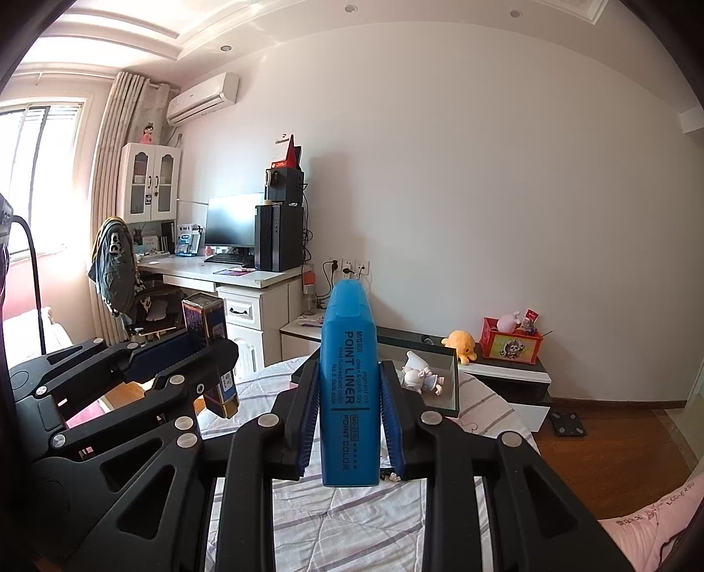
depth to the small doll @ column 423, row 376 ... 0.5 meters.
the low white cabinet @ column 506, row 374 z distance from camera ... 1.1 meters.
Euclidean the low white cabinet @ column 506, row 374–the small doll @ column 423, row 376 ... 0.9 meters.
depth to point column 382, row 160 ... 1.4 meters.
